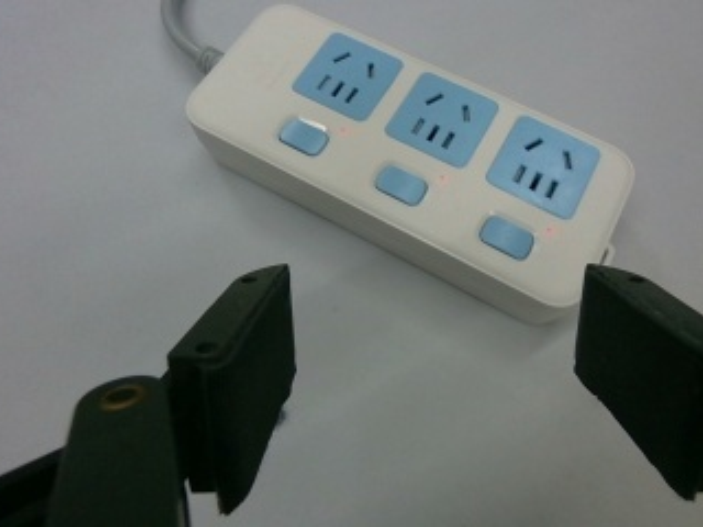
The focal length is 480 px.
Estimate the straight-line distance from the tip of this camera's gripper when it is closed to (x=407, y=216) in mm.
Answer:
60

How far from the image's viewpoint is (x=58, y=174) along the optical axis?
0.22 metres

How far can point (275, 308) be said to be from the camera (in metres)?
0.09

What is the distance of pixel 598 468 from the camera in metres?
0.16

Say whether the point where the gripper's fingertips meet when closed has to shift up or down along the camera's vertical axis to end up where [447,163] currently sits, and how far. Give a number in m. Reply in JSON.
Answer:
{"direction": "up", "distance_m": 0.043}

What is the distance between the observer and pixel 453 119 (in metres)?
0.18

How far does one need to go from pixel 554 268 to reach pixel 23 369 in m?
0.20

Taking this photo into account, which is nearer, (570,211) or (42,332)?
(570,211)

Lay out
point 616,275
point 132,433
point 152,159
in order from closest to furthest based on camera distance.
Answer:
point 132,433, point 616,275, point 152,159

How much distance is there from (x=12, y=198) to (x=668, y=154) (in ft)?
0.94

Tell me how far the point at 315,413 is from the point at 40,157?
16.6cm

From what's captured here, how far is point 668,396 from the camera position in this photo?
0.07 m

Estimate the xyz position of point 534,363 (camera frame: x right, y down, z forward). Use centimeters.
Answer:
(6.9, 3.8, 17.4)

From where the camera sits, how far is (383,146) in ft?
0.58

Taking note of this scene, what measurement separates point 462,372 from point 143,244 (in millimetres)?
137

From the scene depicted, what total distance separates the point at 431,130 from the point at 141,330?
0.13 m

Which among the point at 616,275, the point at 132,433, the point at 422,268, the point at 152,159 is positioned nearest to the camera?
the point at 132,433

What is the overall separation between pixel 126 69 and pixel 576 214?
0.700 ft

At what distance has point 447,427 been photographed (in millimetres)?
168

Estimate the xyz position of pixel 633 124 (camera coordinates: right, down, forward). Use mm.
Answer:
(130, -65, 207)

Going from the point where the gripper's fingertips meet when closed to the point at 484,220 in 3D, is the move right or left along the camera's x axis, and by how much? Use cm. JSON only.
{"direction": "right", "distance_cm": 2.6}

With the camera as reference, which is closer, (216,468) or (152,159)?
(216,468)

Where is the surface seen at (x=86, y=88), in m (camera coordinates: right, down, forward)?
(-0.122, -0.081, 0.232)

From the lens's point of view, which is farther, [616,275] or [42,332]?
[42,332]

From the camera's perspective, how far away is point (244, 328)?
0.08m

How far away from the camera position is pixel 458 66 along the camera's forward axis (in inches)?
8.81

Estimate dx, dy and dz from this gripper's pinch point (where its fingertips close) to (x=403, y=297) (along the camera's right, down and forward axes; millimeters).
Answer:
(0, 7, 76)
